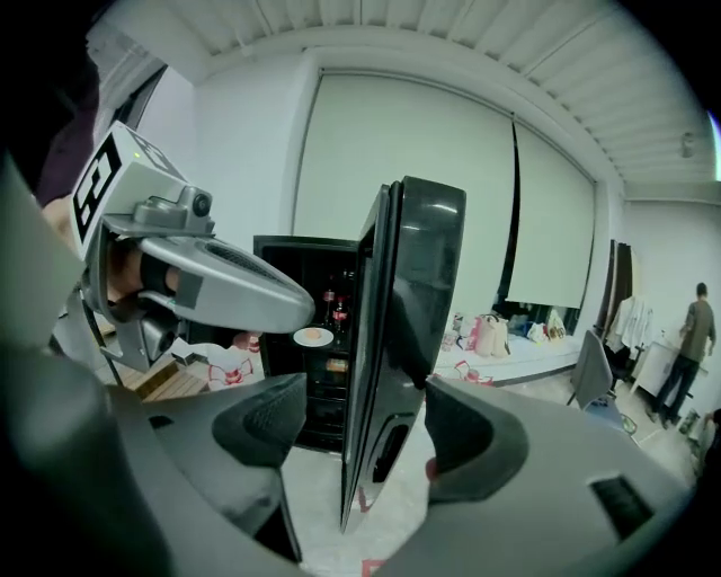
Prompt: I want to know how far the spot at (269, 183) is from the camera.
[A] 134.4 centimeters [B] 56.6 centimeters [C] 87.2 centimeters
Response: [C]

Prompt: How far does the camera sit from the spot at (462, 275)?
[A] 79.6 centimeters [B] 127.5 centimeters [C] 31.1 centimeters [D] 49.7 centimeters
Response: [B]

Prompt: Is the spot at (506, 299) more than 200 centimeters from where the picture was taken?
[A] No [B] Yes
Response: [A]

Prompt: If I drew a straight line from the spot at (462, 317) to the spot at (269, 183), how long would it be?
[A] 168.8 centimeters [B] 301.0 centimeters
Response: [A]

